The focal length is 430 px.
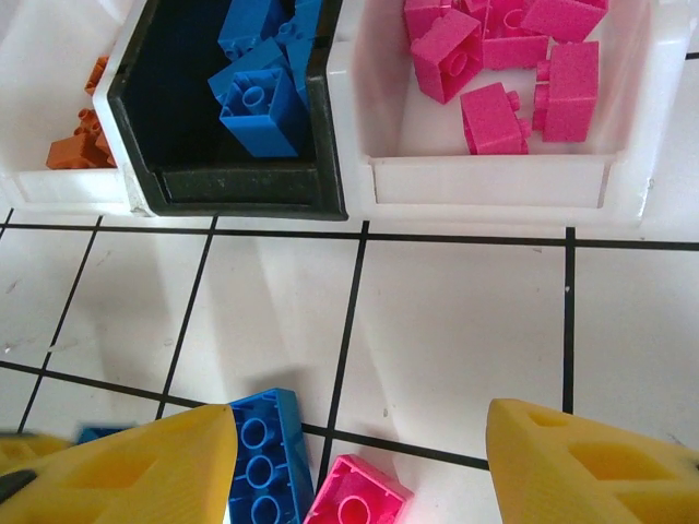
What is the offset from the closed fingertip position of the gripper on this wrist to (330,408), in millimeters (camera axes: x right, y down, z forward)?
(-11, 33, 112)

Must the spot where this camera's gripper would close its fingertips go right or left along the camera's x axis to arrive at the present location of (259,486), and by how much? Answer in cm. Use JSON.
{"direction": "left", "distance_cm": 4.0}

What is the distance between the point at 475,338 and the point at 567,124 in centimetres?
10.7

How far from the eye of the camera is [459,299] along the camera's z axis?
8.00 inches

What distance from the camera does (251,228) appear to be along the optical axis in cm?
25.8

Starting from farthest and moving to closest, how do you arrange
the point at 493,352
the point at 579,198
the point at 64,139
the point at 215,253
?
the point at 64,139, the point at 215,253, the point at 493,352, the point at 579,198

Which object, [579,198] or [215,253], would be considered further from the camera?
[215,253]

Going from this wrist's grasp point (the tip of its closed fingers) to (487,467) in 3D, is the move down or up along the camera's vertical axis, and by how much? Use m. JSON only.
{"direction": "down", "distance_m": 0.048}

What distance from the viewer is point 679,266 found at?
17.8 cm

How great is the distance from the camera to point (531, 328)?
0.620 feet

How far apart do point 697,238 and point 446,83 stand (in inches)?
5.40

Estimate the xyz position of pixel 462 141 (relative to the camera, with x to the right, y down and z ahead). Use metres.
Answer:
(0.060, -0.067, 0.229)

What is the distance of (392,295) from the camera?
215 millimetres

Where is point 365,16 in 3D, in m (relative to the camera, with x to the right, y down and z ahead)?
(0.007, -0.105, 0.180)

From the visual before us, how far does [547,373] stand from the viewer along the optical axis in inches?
7.11

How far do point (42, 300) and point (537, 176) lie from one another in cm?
31.8

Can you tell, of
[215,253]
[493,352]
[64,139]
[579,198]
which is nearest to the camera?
[579,198]

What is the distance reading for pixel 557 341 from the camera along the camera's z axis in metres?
0.184

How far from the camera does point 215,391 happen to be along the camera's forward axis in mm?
228

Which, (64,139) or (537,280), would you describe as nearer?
(537,280)

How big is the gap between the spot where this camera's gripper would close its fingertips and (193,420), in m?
0.034

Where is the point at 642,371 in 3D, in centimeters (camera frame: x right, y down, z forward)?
(11.7, 4.2, 17.0)

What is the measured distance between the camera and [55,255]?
30.6 cm

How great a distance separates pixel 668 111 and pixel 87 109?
1.131 ft

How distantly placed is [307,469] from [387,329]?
0.241 ft

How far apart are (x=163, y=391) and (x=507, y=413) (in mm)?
210

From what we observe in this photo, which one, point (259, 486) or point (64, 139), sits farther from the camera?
point (64, 139)
